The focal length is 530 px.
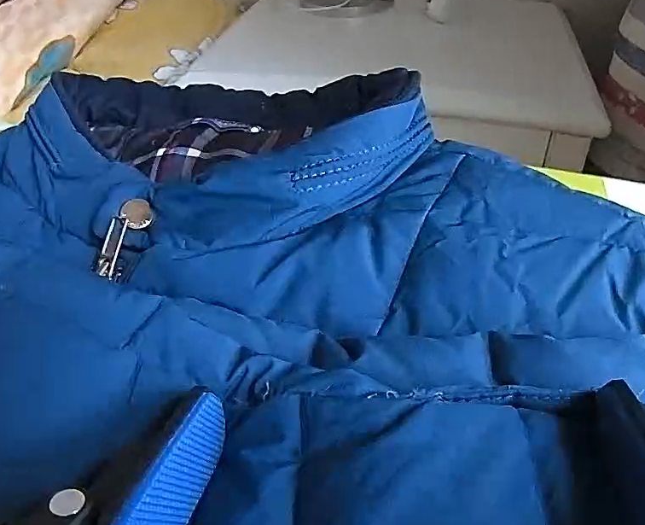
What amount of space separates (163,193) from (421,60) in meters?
0.530

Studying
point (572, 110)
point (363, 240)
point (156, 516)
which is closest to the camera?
point (156, 516)

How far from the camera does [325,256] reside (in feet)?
0.559

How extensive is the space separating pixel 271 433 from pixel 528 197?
13.0 cm

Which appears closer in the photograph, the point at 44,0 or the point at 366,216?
the point at 366,216

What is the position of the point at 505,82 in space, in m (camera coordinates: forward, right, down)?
(0.591, 0.219, -0.223)

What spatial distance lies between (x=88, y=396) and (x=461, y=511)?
9.1 cm

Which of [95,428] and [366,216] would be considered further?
[366,216]

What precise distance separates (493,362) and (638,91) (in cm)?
61.6

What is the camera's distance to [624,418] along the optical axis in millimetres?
88

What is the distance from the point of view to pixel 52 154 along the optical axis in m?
0.219

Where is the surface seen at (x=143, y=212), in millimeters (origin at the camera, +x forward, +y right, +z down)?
(188, -67, -18)

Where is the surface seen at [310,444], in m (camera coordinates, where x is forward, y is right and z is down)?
(0.109, -0.003, 0.039)

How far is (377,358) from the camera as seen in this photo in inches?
5.05

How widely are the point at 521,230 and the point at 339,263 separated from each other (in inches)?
2.53

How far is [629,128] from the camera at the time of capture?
1.905ft

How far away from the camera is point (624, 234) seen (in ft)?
0.552

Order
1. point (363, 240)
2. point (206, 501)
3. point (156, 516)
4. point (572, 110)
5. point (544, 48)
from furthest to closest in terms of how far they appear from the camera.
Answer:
point (544, 48), point (572, 110), point (363, 240), point (206, 501), point (156, 516)

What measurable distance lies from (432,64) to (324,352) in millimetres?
575

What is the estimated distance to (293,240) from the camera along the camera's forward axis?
17.5cm

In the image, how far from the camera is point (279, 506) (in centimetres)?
9.9

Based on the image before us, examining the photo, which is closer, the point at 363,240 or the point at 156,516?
the point at 156,516

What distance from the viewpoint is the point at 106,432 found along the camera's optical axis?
0.115 metres
